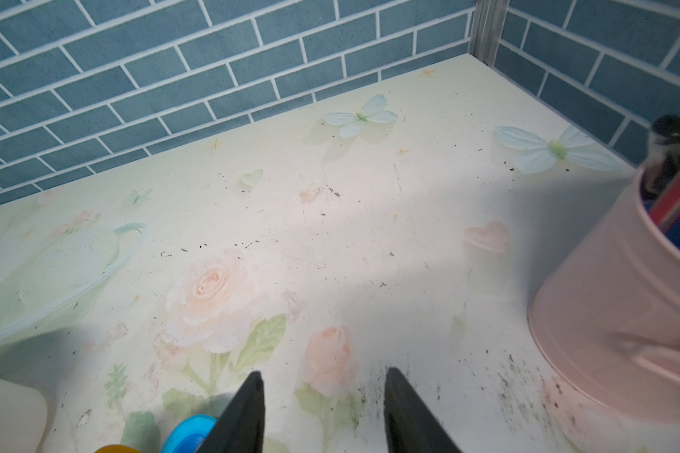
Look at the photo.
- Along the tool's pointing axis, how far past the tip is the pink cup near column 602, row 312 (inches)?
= 1.5
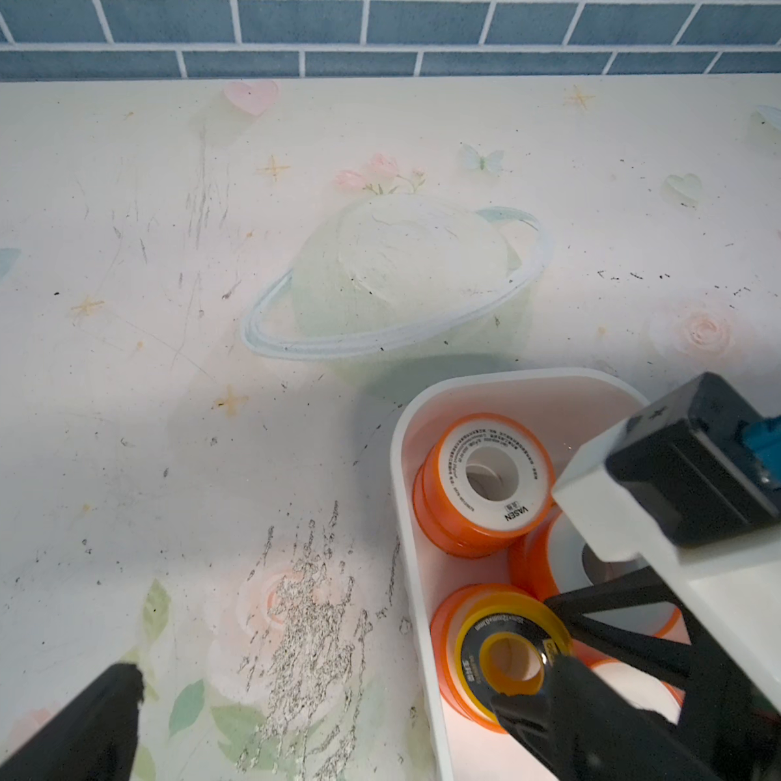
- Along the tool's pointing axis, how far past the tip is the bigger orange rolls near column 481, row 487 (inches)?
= 6.4
